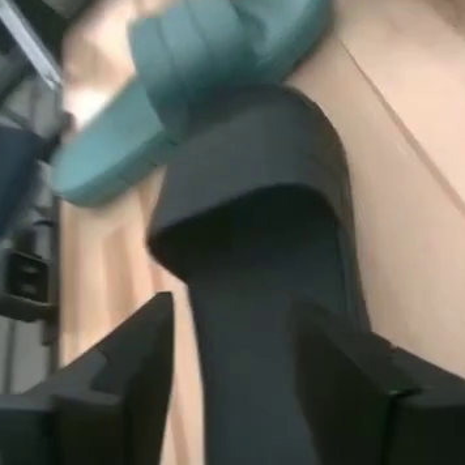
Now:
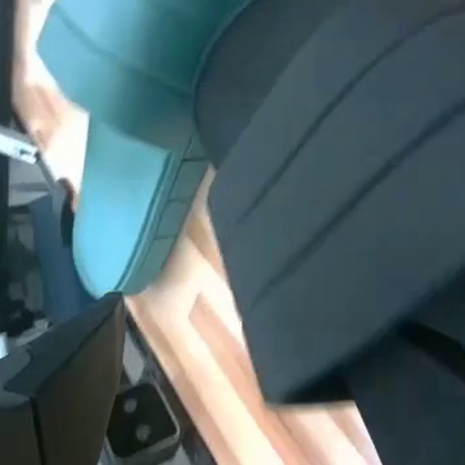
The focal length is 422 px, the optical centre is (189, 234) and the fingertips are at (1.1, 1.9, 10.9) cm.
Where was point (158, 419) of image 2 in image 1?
[41, 289]
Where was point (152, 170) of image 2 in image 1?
[146, 134]
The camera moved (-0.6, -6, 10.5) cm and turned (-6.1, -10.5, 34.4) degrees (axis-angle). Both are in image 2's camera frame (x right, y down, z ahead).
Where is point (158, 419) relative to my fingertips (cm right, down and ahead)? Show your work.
Match in image 1: (41, 289)
Lens distortion: small
Without the rotation = (41, 289) rotated by (6.1, 10.5, -34.4) degrees = (161, 293)
Disparity in y = 293 - 419 = -126 px
Pixels from centre = 293 - 234 = 59 px
Depth = (focal length * move down - pixels from centre * move ahead) / disparity = (422 * (-6) - 59 * 10.5) / (-126) = (-2532 - 619.5) / (-126) = -3151.5 / (-126) = 25.0 cm
Right of the camera = (x - centre x) * depth / focal length = (158 - 189) * 25.0 / 422 = -1.8 cm
Down from the camera = (y - centre y) * depth / focal length = (419 - 234) * 25.0 / 422 = 11.0 cm
From the fingertips = (right, down, depth) - fingertips = (-1.8, 11.0, 25.0) - (1.1, 1.9, 10.9) = (-2.9, 9.1, 14.1) cm
Between the fingers? no
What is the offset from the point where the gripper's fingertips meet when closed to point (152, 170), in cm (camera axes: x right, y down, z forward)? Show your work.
Match in image 1: (146, 134)
Lens distortion: small
Without the rotation = (146, 134) rotated by (6.1, 10.5, -34.4) degrees = (156, 110)
Disparity in y = 110 - 170 = -60 px
Pixels from centre = 110 - 234 = -124 px
Depth = (focal length * move down - pixels from centre * move ahead) / disparity = (422 * (-6) - (-124) * 10.5) / (-60) = (-2532 - (-1302)) / (-60) = -1230 / (-60) = 20.5 cm
Right of the camera = (x - centre x) * depth / focal length = (152 - 189) * 20.5 / 422 = -1.8 cm
Down from the camera = (y - centre y) * depth / focal length = (170 - 234) * 20.5 / 422 = -3.1 cm
From the fingertips = (right, down, depth) - fingertips = (-1.8, -3.1, 20.5) - (1.1, 1.9, 10.9) = (-2.9, -5.0, 9.6) cm
Between the fingers? no
